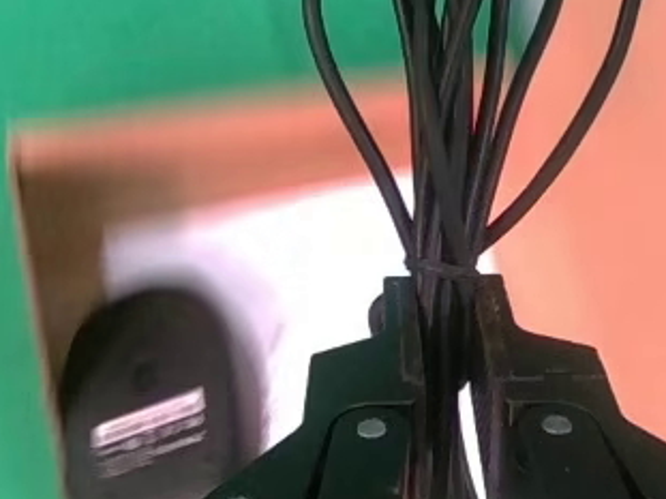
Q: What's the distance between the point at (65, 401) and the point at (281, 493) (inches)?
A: 9.8 in
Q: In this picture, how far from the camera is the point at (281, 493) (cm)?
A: 10.3 cm
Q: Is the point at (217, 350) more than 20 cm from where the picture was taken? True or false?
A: true
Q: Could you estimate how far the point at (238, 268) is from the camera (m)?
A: 0.369 m
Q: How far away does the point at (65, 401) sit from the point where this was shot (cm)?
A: 33.5 cm
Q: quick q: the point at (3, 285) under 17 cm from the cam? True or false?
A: false
